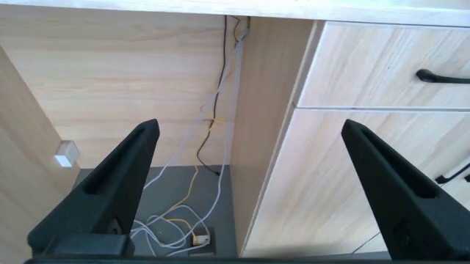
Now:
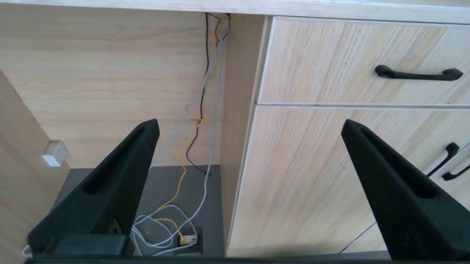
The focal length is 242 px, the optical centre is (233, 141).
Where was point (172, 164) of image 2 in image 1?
[182, 164]
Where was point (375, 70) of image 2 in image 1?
[416, 74]
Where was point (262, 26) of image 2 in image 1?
[309, 30]
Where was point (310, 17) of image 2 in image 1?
[361, 23]
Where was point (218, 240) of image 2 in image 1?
[231, 240]
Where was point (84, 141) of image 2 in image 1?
[95, 142]
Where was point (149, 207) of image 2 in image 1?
[161, 208]
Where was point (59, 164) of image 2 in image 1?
[70, 164]
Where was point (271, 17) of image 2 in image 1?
[322, 22]
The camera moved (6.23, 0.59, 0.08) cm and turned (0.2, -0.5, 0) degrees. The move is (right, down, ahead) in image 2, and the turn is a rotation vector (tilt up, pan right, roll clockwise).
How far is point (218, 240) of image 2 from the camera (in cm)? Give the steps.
Same point in image 1: (231, 240)
Lens distortion: small
With the camera's turn undone = (231, 240) rotated by (-0.2, 0.5, 0) degrees = (233, 241)
Parallax in x = 233 - 218 = 15 px
Pixels from centre = 233 - 233 = 0 px
Depth = (focal length · move right - pixels from centre · move ahead) / parallax = (242 · 6.23 - 0 · 0.08) / 15 = (1507.66 - 0) / 15 = 1507.66 / 15 = 100.5 cm
